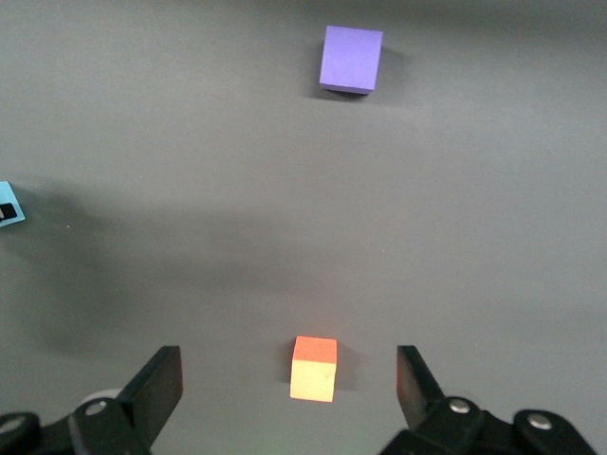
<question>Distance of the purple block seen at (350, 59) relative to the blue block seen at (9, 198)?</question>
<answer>The distance from the blue block seen at (9, 198) to the purple block seen at (350, 59) is 0.518 meters.</answer>
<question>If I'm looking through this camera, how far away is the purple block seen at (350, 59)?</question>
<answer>The z-distance from the camera to the purple block seen at (350, 59) is 0.400 meters.</answer>
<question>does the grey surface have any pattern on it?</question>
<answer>no, it's plain grey with just some soft shadows across it.</answer>
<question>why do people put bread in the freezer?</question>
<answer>freezing it keeps it from going stale or moldy for much longer.</answer>
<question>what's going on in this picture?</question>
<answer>a black robot gripper is over a plain grey surface with an orange block, a purple block and a light blue item partly cut off at the left edge.</answer>
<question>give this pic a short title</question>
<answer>gripper above colorful blocks</answer>
